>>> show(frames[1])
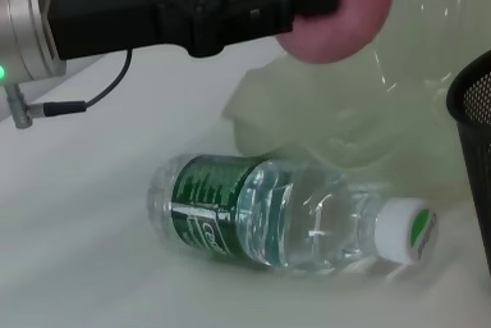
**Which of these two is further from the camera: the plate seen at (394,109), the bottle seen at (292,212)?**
plate

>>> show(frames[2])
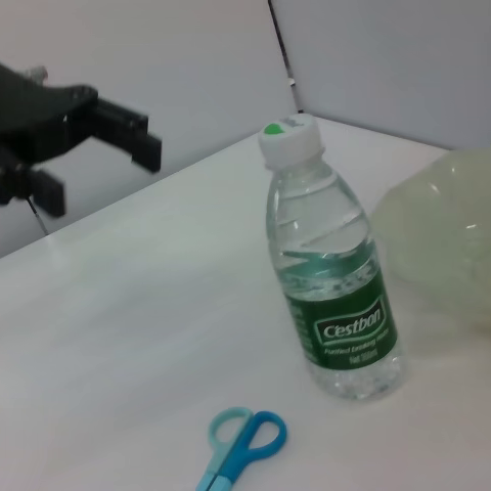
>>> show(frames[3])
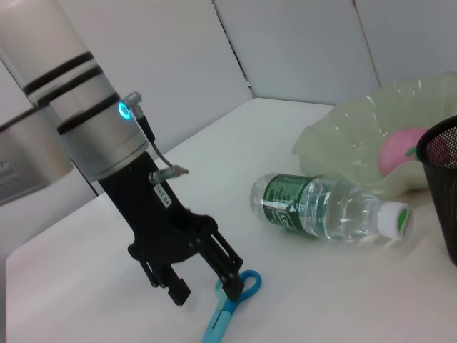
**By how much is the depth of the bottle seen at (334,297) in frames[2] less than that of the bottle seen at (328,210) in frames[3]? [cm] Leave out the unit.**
6

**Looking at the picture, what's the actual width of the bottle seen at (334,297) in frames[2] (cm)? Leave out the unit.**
6

